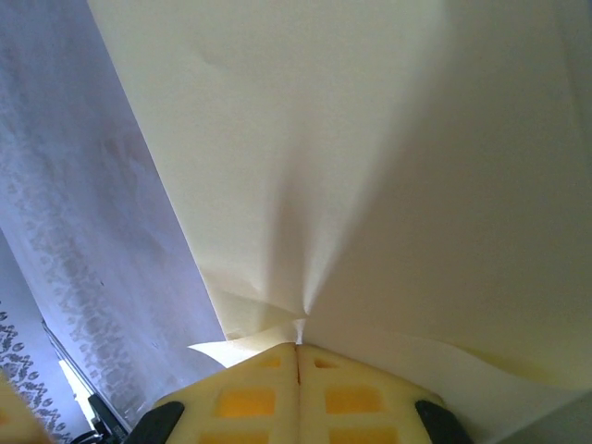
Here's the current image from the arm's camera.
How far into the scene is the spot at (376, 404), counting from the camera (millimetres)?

Around 68 millimetres

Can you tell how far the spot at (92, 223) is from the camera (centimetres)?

Around 17.6 centimetres

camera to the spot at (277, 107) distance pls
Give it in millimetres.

Around 67 millimetres

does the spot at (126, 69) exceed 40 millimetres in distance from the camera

Yes

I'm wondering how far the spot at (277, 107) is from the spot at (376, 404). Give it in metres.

Around 0.058 metres

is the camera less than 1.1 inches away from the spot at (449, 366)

No

